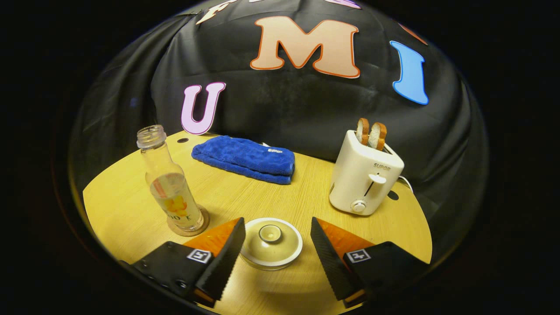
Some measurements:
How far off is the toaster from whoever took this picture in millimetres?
232 millimeters.
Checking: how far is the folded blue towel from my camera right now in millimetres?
413 millimeters.
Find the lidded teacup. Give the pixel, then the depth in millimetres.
This image doesn't seem to have a lidded teacup in it.
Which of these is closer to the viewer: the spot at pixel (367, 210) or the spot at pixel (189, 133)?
The spot at pixel (367, 210), it seems.
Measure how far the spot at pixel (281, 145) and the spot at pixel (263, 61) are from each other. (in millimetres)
Best guess: 385 millimeters.
